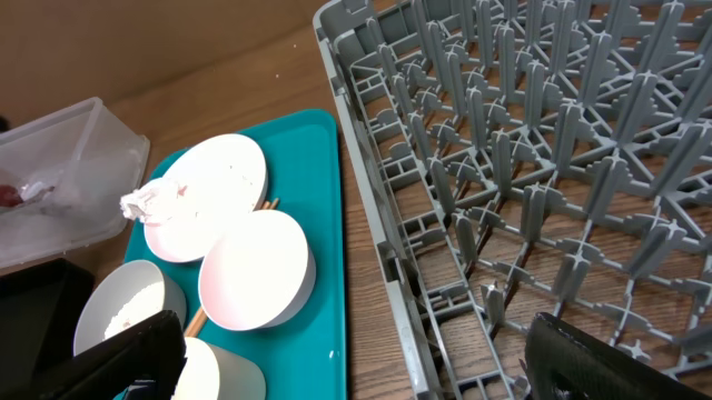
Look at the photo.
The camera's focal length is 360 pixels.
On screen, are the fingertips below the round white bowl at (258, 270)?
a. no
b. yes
b
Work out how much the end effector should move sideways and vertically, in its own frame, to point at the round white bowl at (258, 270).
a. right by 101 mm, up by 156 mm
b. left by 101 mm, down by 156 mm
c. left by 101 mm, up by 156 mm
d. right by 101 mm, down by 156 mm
b
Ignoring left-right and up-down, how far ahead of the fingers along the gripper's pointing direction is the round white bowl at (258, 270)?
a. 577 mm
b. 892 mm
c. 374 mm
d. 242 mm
d
